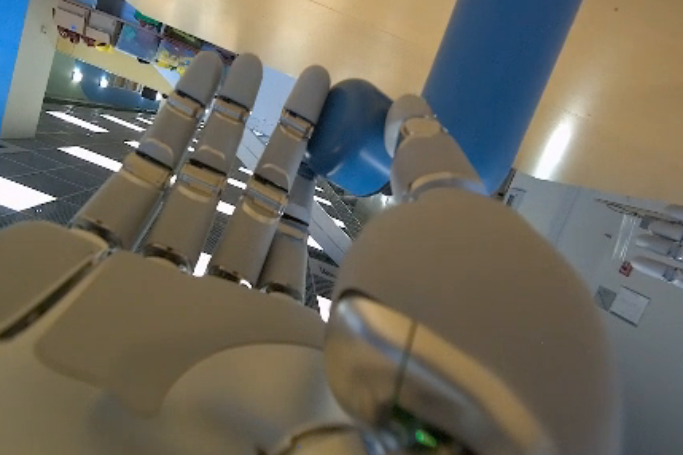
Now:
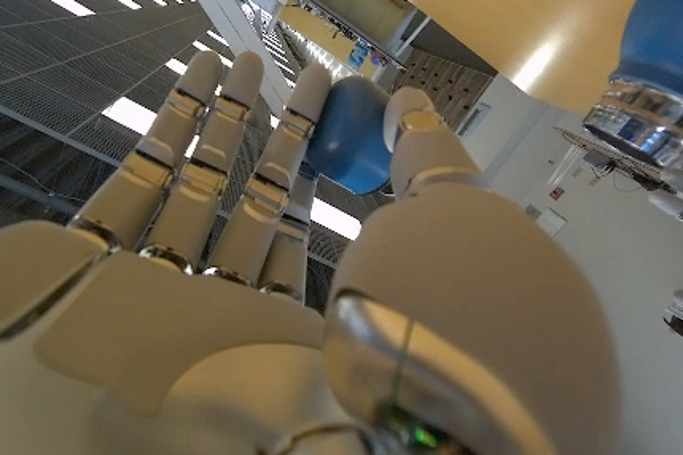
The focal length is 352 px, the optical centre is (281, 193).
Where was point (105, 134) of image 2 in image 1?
hidden
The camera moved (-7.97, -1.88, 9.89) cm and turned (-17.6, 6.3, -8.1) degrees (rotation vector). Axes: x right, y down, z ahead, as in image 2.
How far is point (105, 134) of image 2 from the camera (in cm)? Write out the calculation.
Same point in image 1: hidden, so can't triangulate
Estimated depth ≈ 311.2 cm
